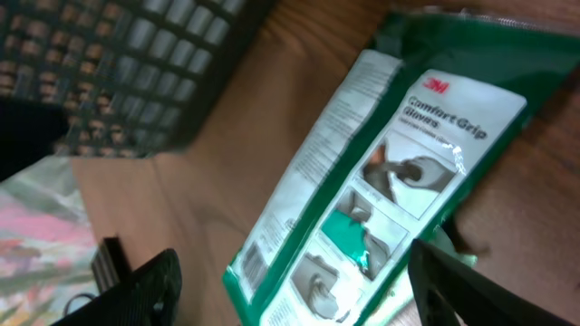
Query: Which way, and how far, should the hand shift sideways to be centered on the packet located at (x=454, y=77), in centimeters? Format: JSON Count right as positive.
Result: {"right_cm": 10.2}
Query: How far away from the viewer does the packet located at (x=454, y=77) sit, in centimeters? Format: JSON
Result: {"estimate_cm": 17.9}
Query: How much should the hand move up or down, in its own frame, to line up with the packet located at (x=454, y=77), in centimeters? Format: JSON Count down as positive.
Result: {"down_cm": -4.4}
